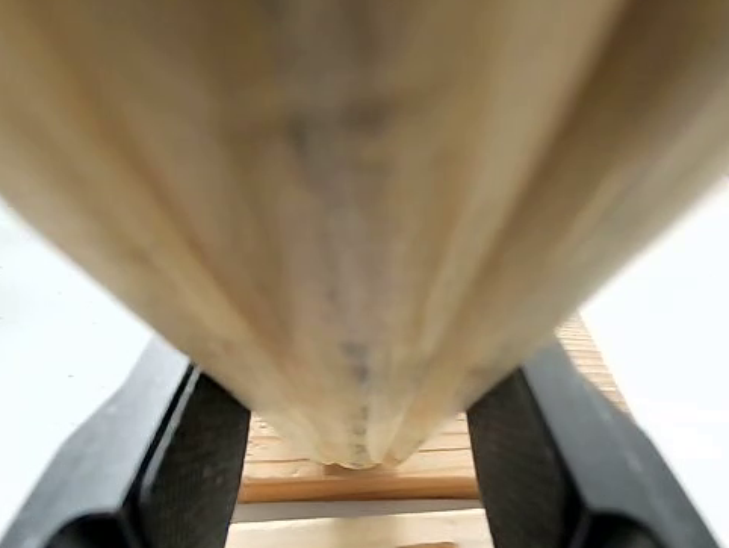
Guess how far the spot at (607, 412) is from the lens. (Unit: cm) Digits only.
6.1

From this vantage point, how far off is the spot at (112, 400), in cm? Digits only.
6.5

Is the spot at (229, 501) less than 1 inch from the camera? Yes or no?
no

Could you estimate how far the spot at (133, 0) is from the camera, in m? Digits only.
0.032

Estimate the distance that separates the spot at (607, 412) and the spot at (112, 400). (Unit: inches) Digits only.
2.7

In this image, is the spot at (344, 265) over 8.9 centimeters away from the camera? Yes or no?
no

